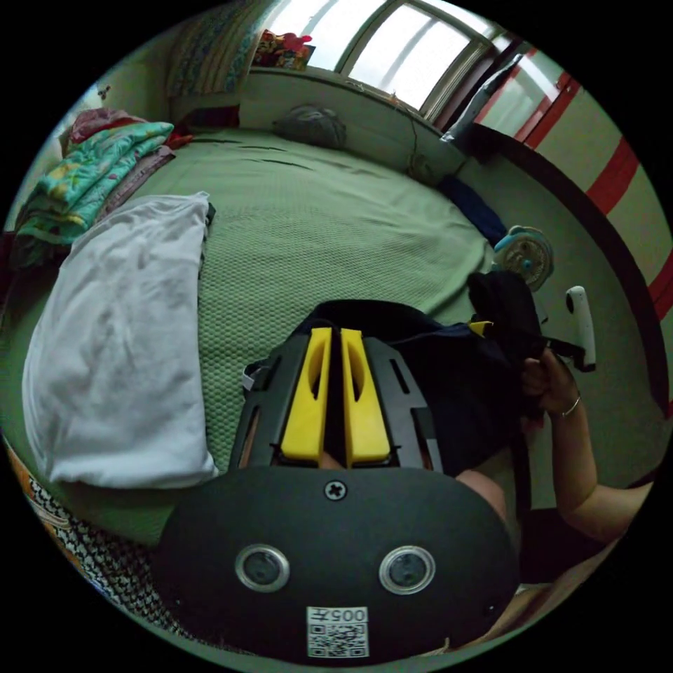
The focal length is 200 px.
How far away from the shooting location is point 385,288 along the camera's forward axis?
0.403 metres

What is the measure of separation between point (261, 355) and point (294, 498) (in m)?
0.224

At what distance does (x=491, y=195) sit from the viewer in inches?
42.66

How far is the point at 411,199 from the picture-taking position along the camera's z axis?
0.829 meters

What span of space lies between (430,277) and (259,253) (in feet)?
1.420

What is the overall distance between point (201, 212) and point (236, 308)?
17.6 cm

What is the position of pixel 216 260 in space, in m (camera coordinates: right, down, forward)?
(-0.202, -0.136, 0.272)

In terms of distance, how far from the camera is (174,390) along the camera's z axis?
165 millimetres

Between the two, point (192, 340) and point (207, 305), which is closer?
point (192, 340)

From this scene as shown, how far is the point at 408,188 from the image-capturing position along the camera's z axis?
3.087ft

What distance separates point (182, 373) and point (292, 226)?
35.2cm

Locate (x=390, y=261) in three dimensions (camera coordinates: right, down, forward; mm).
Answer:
(124, -198, 451)

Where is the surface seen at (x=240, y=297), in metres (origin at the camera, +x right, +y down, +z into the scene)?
(-0.146, -0.066, 0.264)

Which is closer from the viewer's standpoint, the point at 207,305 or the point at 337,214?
the point at 207,305

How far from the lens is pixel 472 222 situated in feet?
3.871

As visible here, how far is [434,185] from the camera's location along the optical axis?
1.329 metres

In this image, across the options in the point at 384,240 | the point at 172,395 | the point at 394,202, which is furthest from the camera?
the point at 394,202

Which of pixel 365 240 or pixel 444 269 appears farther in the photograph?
pixel 444 269

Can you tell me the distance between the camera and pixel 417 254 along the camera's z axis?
52.4 centimetres

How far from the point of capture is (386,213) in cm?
58.7

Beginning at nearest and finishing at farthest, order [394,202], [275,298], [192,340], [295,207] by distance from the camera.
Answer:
[192,340] → [275,298] → [295,207] → [394,202]

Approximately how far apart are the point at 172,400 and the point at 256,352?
0.121 metres

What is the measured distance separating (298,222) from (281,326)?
0.887 feet
